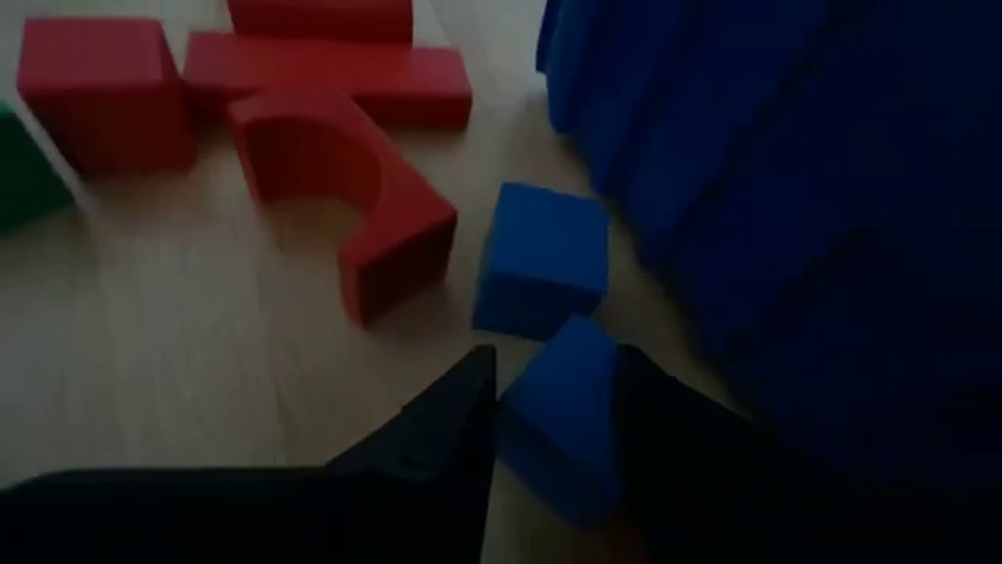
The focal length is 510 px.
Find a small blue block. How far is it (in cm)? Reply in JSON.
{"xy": [558, 411], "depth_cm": 10.5}
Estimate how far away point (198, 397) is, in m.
0.12
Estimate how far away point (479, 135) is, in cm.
18.1
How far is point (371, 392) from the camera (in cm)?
12.5
